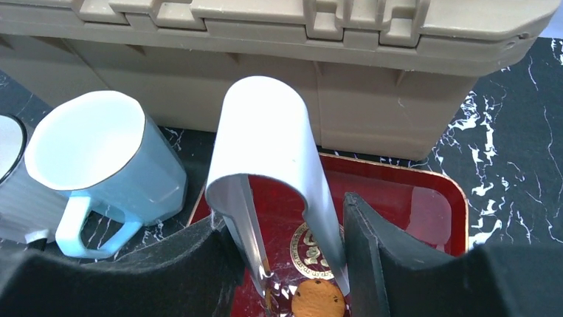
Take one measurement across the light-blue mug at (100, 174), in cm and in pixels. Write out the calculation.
Actual size ≈ 11.3 cm
Endpoints: (56, 107), (137, 231)
Size in pixels = √((137 - 56)² + (231 - 107)²) = 148 px
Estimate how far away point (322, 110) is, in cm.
26.2
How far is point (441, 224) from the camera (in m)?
0.289
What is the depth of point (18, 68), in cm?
28.3
